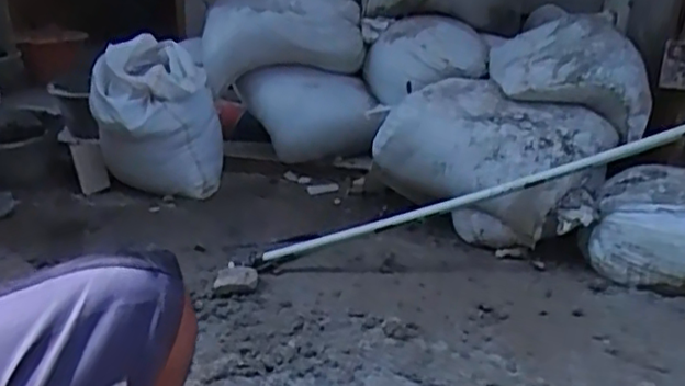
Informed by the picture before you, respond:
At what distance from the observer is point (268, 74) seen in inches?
79.27

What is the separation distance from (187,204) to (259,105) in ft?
1.25

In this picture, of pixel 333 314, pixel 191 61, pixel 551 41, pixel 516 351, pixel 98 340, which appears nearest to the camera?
pixel 98 340

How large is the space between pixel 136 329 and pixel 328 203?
137.9 cm

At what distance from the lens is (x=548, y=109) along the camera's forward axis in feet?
4.97

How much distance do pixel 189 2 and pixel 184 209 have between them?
4.143 feet

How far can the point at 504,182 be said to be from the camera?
4.760 feet

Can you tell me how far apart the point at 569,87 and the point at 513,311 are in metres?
0.50

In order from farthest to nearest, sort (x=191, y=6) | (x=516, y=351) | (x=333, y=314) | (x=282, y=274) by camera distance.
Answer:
(x=191, y=6)
(x=282, y=274)
(x=333, y=314)
(x=516, y=351)

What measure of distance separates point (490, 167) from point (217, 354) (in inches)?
26.14

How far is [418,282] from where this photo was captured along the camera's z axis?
1.44 m

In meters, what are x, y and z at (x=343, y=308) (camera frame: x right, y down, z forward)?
(0.001, 0.215, 1.346)

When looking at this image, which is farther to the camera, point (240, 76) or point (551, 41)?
point (240, 76)

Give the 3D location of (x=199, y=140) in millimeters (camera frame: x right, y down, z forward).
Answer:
(-367, -134, 1860)

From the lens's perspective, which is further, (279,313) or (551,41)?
(551,41)

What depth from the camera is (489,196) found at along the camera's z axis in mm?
1459

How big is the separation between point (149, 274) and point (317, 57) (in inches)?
58.79

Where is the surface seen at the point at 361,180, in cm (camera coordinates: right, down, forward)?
(5.0, -3.3, 189.4)

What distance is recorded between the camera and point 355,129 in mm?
1848

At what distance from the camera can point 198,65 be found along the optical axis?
1.88 m

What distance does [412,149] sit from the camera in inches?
61.52

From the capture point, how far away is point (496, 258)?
4.954ft

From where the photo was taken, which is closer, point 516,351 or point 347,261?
point 516,351
